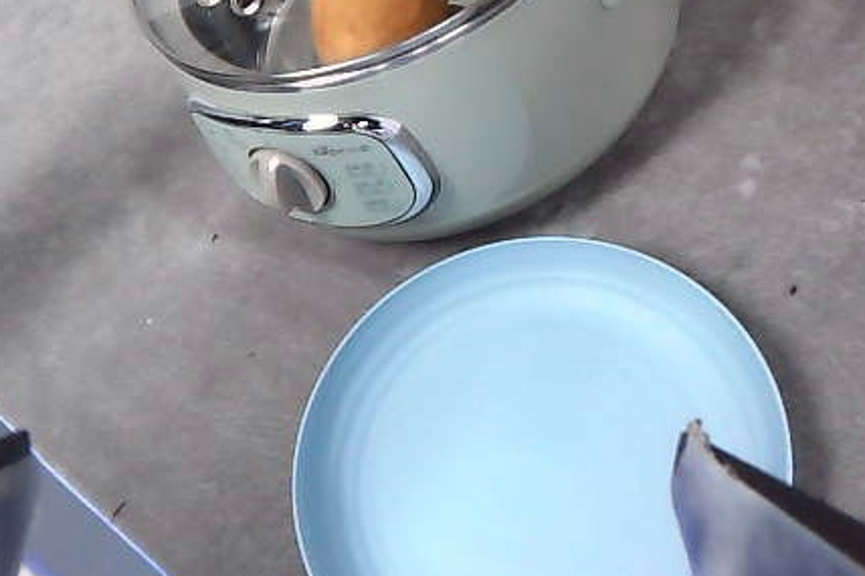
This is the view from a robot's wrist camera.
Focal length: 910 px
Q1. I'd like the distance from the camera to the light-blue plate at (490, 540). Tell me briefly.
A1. Roughly 375 millimetres.

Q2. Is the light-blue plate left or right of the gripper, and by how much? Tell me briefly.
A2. That's 54 millimetres right.

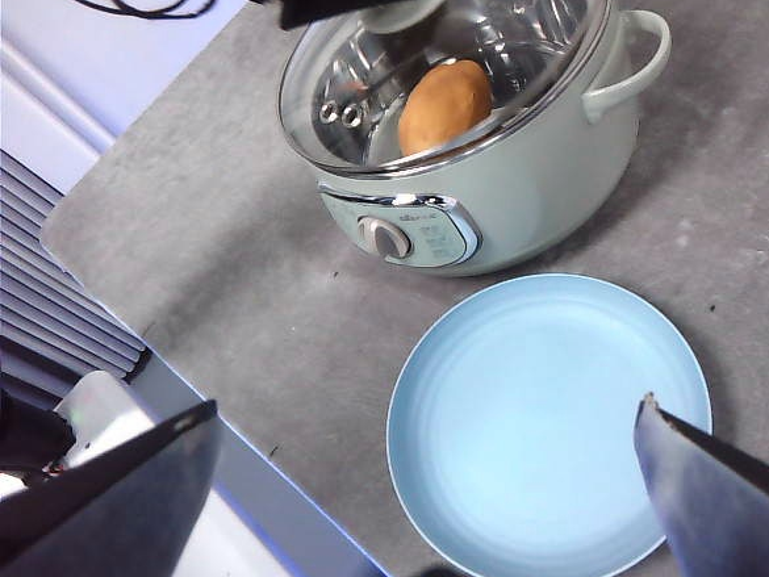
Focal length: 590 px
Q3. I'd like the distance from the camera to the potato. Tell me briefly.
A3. Roughly 427 millimetres.

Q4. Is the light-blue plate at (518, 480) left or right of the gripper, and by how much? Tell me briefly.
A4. That's 55 millimetres right.

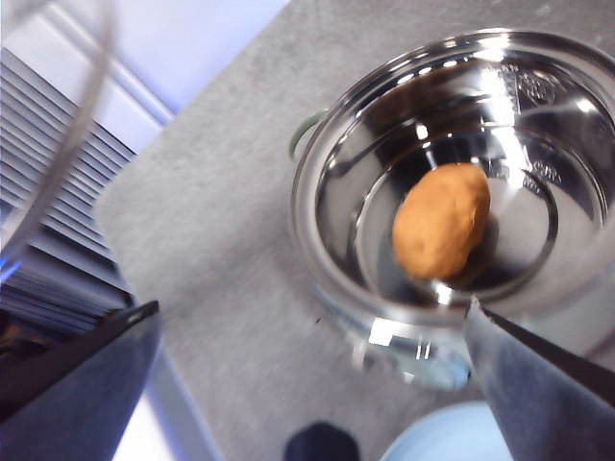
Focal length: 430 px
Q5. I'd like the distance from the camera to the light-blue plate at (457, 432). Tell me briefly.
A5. Roughly 320 millimetres.

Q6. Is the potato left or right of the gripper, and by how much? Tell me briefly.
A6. That's 90 millimetres right.

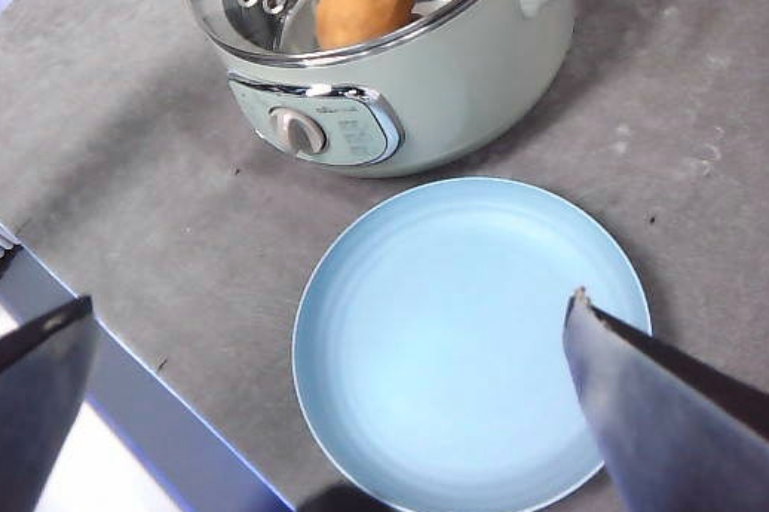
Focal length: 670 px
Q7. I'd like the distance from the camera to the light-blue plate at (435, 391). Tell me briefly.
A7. Roughly 383 millimetres.

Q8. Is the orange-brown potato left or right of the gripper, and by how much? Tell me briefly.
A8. That's 23 millimetres right.

